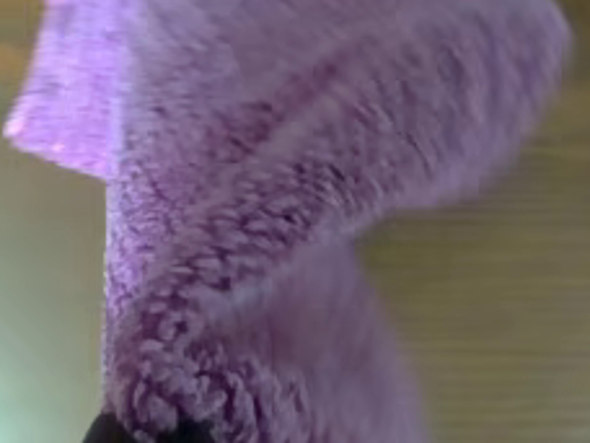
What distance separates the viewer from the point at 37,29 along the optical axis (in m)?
0.268

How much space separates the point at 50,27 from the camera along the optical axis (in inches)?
10.52

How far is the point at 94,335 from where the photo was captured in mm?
286

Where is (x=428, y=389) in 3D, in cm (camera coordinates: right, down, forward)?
(4.5, 5.9, 31.7)

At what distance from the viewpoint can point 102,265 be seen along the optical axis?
0.930 feet

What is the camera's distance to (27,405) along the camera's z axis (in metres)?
0.284

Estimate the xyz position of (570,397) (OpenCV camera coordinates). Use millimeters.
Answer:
(97, 63, 330)

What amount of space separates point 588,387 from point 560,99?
0.343 feet

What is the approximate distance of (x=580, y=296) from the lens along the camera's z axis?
32.5 centimetres

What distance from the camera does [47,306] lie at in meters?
0.281

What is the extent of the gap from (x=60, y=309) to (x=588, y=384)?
0.192 m

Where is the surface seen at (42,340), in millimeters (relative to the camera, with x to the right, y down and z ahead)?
(-87, 41, 282)

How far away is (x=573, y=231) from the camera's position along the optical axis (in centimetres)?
32.1

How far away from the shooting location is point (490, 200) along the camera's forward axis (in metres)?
0.313
